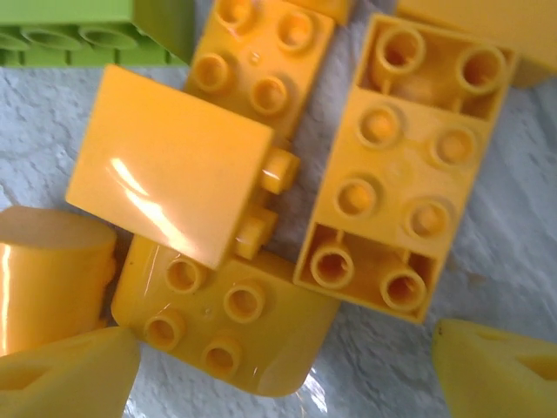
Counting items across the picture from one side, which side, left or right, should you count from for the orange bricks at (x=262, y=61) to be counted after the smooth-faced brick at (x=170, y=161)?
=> left
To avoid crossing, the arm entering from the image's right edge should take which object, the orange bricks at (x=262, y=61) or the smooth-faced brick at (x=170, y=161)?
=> the orange bricks
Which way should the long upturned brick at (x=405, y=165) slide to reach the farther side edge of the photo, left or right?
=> left
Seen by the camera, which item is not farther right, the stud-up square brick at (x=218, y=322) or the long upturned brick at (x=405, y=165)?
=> the stud-up square brick
